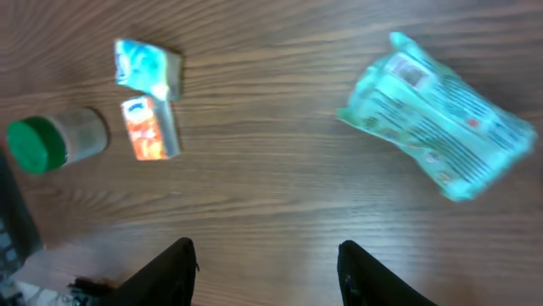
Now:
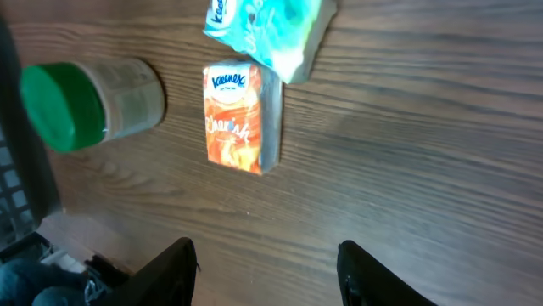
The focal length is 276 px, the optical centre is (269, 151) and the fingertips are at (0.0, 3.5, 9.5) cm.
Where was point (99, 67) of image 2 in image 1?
[58, 115]
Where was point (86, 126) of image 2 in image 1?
[53, 152]
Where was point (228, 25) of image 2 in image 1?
[127, 76]
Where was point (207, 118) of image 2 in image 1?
[129, 132]
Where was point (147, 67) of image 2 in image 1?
[91, 111]
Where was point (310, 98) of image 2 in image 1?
[186, 108]
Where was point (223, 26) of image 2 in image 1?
[125, 78]
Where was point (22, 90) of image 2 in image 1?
[8, 138]
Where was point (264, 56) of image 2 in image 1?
[148, 90]
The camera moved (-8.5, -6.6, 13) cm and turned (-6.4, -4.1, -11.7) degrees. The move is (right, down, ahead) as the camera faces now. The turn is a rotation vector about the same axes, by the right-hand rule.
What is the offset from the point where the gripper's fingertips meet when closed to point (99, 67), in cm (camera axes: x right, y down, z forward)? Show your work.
Same point in image 1: (58, 115)
Lens distortion: small
Without the rotation = (58, 115) rotated by (6.4, 4.1, 11.7) degrees = (96, 46)
Disparity in y = 46 - 67 = -21 px
Pixels from centre = 46 - 151 = -105 px
Depth = (focal length · move down - pixels from centre · move ahead) / disparity = (276 · (-6.6) - (-105) · 13) / (-21) = (-1821.6 - (-1365)) / (-21) = -456.6 / (-21) = 21.7 cm
Right of the camera = (x - centre x) · depth / focal length = (99 - 269) · 21.7 / 276 = -13.4 cm
Down from the camera = (y - centre y) · depth / focal length = (67 - 151) · 21.7 / 276 = -6.6 cm
Offset = (right, down, depth) - fingertips = (-13.4, -6.6, 21.7) - (0.0, 3.5, 9.5) = (-13.4, -10.1, 12.2) cm
Between the fingers? no
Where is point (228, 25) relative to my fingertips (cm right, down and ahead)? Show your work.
Same point in image 1: (127, 76)
Lens distortion: small
Without the rotation = (127, 76) rotated by (6.4, 4.1, 11.7) degrees = (167, 19)
Disparity in x = 167 - 228 = -61 px
Pixels from centre = 167 - 269 = -102 px
Depth = (focal length · move right - pixels from centre · move ahead) / disparity = (276 · (-8.5) - (-102) · 13) / (-61) = (-2346 - (-1326)) / (-61) = -1020 / (-61) = 16.7 cm
Right of the camera = (x - centre x) · depth / focal length = (228 - 269) · 16.7 / 276 = -2.5 cm
Down from the camera = (y - centre y) · depth / focal length = (25 - 151) · 16.7 / 276 = -7.6 cm
Offset = (right, down, depth) - fingertips = (-2.5, -7.6, 16.7) - (0.0, 3.5, 9.5) = (-2.5, -11.1, 7.2) cm
Between the fingers? no
